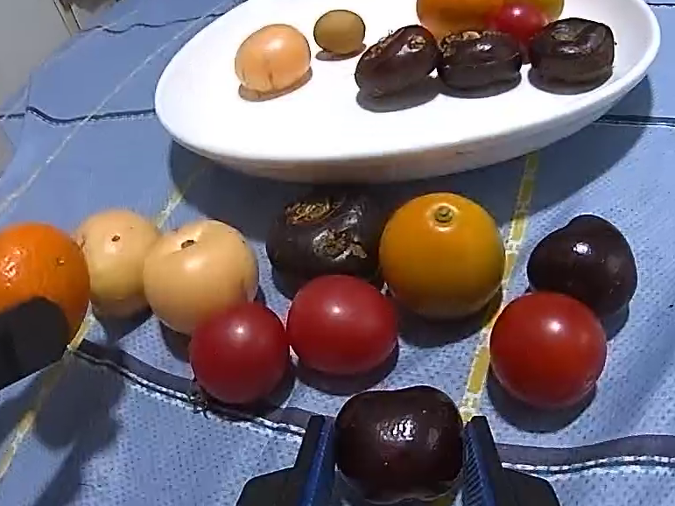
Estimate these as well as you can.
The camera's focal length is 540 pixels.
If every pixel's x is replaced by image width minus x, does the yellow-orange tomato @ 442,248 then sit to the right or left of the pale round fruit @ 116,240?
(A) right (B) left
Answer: B
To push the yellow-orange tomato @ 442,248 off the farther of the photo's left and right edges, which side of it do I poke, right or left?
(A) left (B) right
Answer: B
